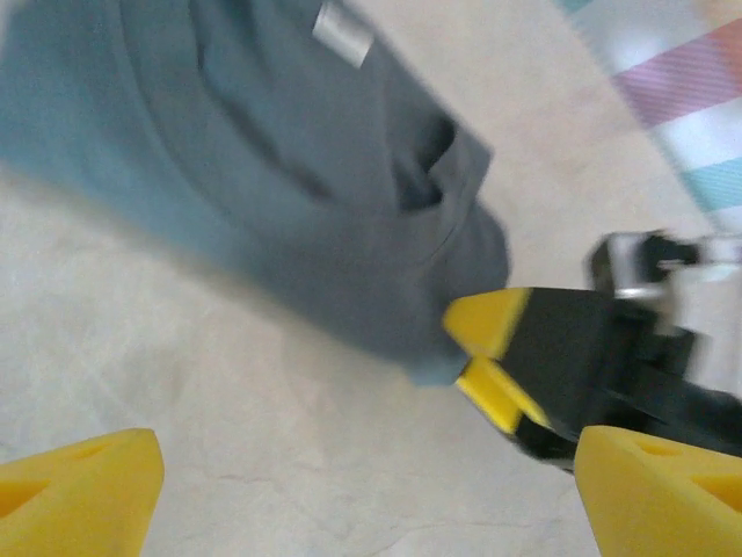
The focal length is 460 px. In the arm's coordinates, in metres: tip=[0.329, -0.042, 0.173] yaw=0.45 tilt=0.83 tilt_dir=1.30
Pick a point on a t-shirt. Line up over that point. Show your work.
T-shirt: at (268, 174)
Going straight down, the gripper lands at: (179, 390)
Offset right in the image: about 0.025 m
Offset up in the image: about 0.099 m
Image right, in the arm's axes = (cos(yaw), sin(yaw)) = (cos(0.45), sin(0.45)) = (0.900, 0.435)
Image up, in the arm's axes = (-sin(yaw), cos(yaw)) = (-0.435, 0.900)
Move = offset right * image right + offset up * image up = 0.025 * (0.900, 0.435) + 0.099 * (-0.435, 0.900) = (-0.021, 0.100) m
Target = tip + move = (0.329, -0.042) + (-0.021, 0.100) = (0.308, 0.058) m
Distance to move = sqrt((-0.021)^2 + 0.100^2) = 0.102 m
Already lined up (within 0.02 m)? 0.102 >= 0.02, so no
